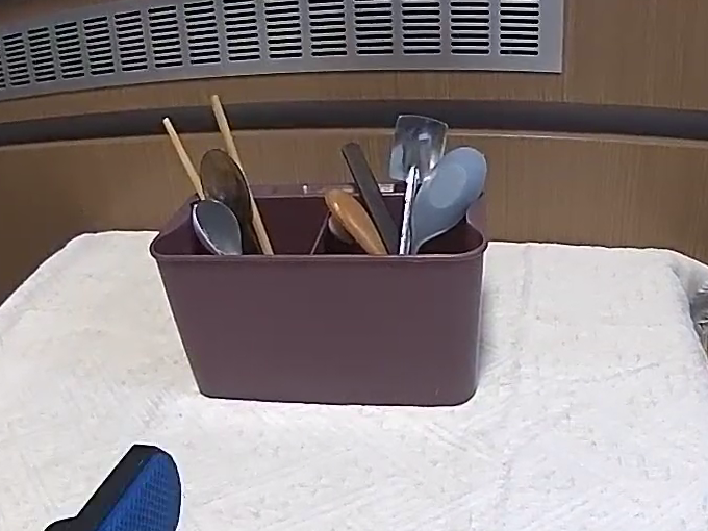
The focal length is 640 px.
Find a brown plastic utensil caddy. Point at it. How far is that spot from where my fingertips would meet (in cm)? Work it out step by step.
Where the fingertips would meet: at (451, 438), depth ≈ 12.9 cm
Brown plastic utensil caddy: at (292, 324), depth ≈ 33.9 cm
Forward = object depth − fingertip depth = 33.9 − 12.9 = 21.0 cm
Right of the fingertips ≈ -8.5 cm
Down from the fingertips ≈ -0.3 cm
Distance = √(forward² + right² + down²) = √(21.0² + (-8.5)² + (-0.3)²) = 22.7 cm
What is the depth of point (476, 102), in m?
0.50
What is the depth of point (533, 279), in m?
0.49
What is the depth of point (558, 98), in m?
0.48
